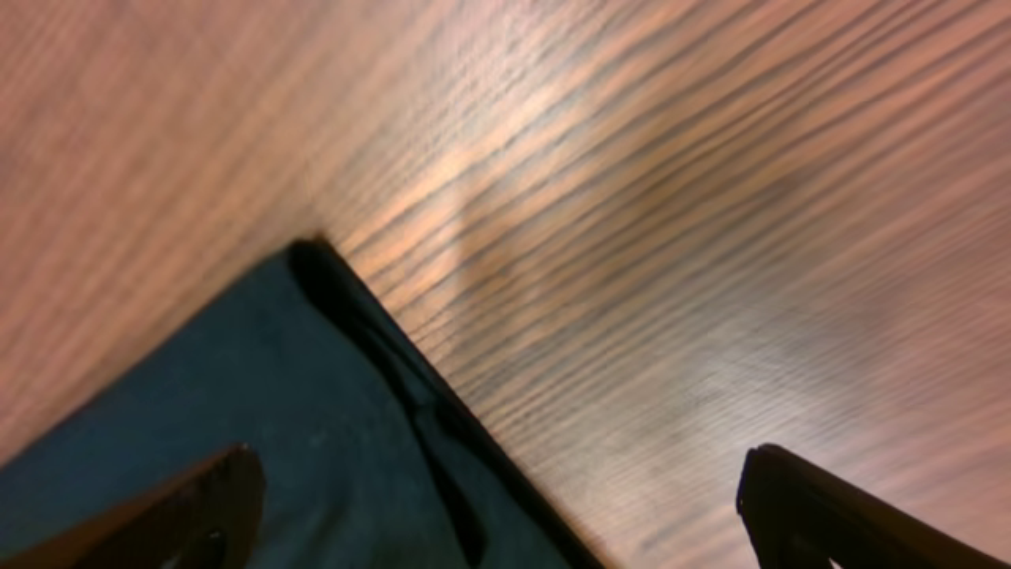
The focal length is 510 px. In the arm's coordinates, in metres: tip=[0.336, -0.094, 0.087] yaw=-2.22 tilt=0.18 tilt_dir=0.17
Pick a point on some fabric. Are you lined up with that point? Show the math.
Fabric: at (289, 373)
Where the gripper would land: (537, 300)
Gap right in the image ≈ -0.102 m
Gap up in the image ≈ -0.039 m
Image right, in the arm's axes = (cos(yaw), sin(yaw)) = (cos(-2.22), sin(-2.22)) = (-0.605, -0.797)
Image up, in the arm's axes = (-sin(yaw), cos(yaw)) = (0.797, -0.605)
Move = gap right · image right + gap up · image up = -0.102 · (-0.605, -0.797) + (-0.039) · (0.797, -0.605) = (0.031, 0.105) m
Goal = tip + move = (0.336, -0.094) + (0.031, 0.105) = (0.367, 0.011) m
Length of the move = √(0.031² + 0.105²) = 0.109 m
Lined up (within 0.02 m)? 0.109 ≥ 0.02, so no
